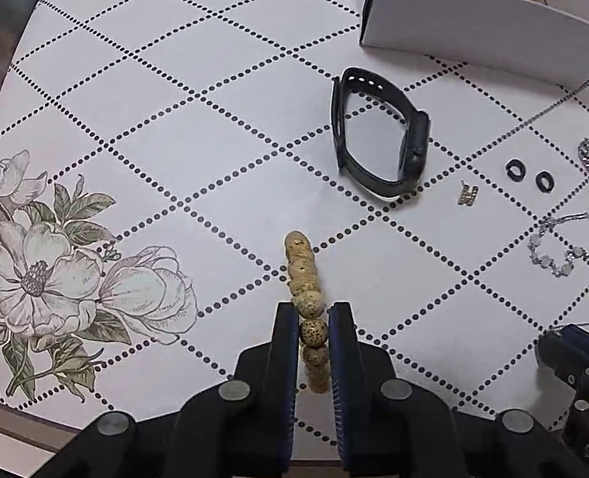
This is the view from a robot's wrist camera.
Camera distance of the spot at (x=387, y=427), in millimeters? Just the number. 75
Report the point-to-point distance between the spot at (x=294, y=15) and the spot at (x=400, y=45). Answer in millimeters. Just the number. 74
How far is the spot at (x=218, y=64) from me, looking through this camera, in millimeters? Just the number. 225
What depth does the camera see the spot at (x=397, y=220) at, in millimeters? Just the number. 208
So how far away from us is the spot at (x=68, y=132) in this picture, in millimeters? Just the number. 214
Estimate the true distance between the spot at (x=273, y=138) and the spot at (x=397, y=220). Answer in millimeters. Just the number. 82
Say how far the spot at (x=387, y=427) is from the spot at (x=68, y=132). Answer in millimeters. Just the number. 238
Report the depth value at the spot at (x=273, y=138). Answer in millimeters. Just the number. 216
